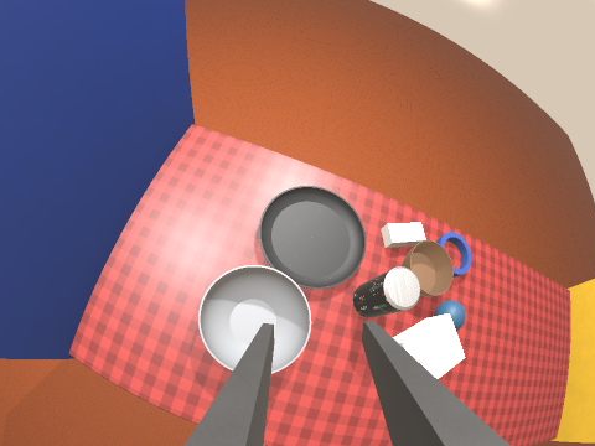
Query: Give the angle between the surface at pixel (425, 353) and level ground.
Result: ~0 degrees.
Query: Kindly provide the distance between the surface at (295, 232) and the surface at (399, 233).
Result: ~8.1 inches.
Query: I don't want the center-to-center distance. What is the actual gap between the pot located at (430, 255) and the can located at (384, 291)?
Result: ~1.8 inches.
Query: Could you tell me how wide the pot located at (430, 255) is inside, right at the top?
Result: ~4.3 inches.
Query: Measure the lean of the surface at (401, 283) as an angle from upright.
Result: ~90 degrees.
